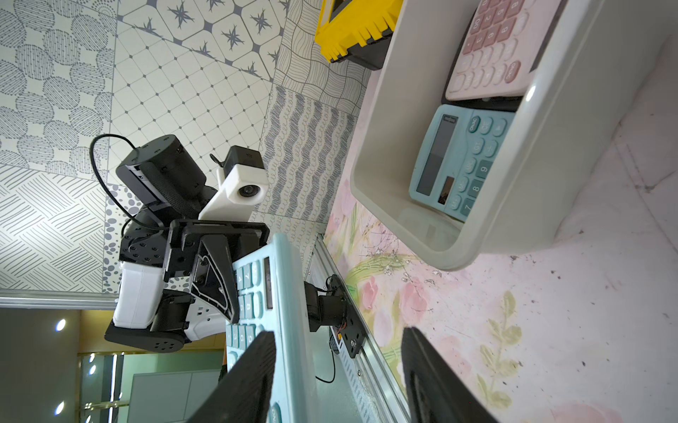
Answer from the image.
Is the smooth plastic storage box seen at [596, 75] neither right of the centre nor in the exact middle of the photo?
Answer: no
Suppose a fan blew on the light blue calculator seen at [467, 133] from the side that faces away from the centre of the picture. Which way would it get pushed, left or right?
Answer: left
